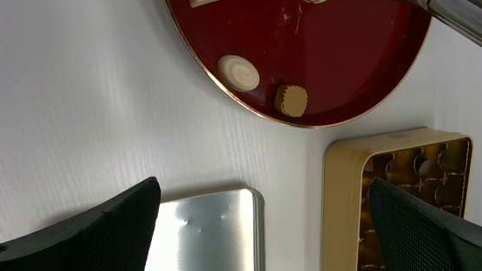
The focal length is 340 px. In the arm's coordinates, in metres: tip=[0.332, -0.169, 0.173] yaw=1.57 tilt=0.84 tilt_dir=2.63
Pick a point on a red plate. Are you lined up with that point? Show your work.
Red plate: pixel (347, 47)
Going straight down, the gripper lands at: (174, 136)
Offset right in the picture: about 0.178 m
Offset up in the picture: about 0.081 m
Picture right, in the arm's axes = (cos(yaw), sin(yaw)) = (cos(1.57), sin(1.57)) = (0.001, 1.000)
Picture up, in the arm's axes = (-sin(yaw), cos(yaw)) = (-1.000, 0.001)
Move = offset right * picture right + offset up * picture up = 0.178 * (0.001, 1.000) + 0.081 * (-1.000, 0.001) = (-0.081, 0.178) m
Target = tip + move = (0.332, -0.169) + (-0.081, 0.178) = (0.251, 0.009) m
Length of the move = sqrt((-0.081)^2 + 0.178^2) = 0.196 m
Lined up (within 0.02 m)? 0.196 >= 0.02, so no
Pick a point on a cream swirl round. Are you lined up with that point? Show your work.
Cream swirl round: pixel (238, 72)
Going straight down, the gripper lands at: (174, 136)
Offset right in the picture: about 0.052 m
Offset up in the picture: about 0.053 m
Picture right, in the arm's axes = (cos(yaw), sin(yaw)) = (cos(1.57), sin(1.57)) = (0.001, 1.000)
Picture up, in the arm's axes = (-sin(yaw), cos(yaw)) = (-1.000, 0.001)
Move = offset right * picture right + offset up * picture up = 0.052 * (0.001, 1.000) + 0.053 * (-1.000, 0.001) = (-0.053, 0.052) m
Target = tip + move = (0.332, -0.169) + (-0.053, 0.052) = (0.279, -0.117) m
Length of the move = sqrt((-0.053)^2 + 0.052^2) = 0.074 m
Lined up (within 0.02 m)? 0.074 >= 0.02, so no
